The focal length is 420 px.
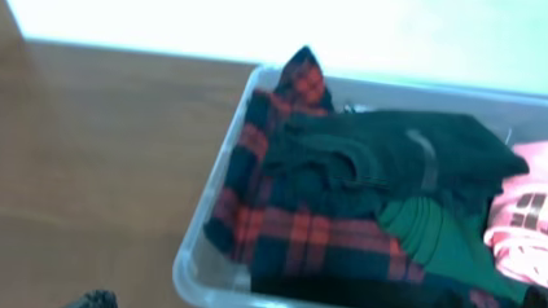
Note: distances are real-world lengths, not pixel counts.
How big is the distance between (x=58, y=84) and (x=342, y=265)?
1.771 ft

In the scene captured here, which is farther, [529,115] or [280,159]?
[529,115]

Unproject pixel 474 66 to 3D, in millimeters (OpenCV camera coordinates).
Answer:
(319, -139, 644)

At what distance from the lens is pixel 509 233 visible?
0.307 metres

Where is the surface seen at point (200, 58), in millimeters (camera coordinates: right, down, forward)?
(-120, -157, 712)

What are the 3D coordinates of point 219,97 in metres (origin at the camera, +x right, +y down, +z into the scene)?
(-0.079, -0.084, 0.638)

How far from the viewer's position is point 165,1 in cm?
66.6

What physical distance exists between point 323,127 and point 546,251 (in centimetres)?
19.6

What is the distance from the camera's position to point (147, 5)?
2.219ft

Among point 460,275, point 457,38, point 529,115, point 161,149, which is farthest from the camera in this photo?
point 457,38

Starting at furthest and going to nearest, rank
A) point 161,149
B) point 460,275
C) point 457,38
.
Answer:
1. point 457,38
2. point 161,149
3. point 460,275

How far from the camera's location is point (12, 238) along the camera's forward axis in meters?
0.463

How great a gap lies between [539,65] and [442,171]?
44.6 centimetres

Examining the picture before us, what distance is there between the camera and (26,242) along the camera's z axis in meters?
0.459

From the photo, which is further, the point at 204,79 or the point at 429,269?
the point at 204,79

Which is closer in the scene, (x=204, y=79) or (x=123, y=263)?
(x=123, y=263)

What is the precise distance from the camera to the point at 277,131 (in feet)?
1.241

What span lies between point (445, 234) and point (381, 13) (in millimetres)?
409

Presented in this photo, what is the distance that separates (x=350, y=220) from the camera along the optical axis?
336 millimetres

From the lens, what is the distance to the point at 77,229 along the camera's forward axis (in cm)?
47.1

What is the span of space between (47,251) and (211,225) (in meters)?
0.242

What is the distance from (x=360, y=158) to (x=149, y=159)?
33.0 cm

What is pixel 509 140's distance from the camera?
17.68 inches
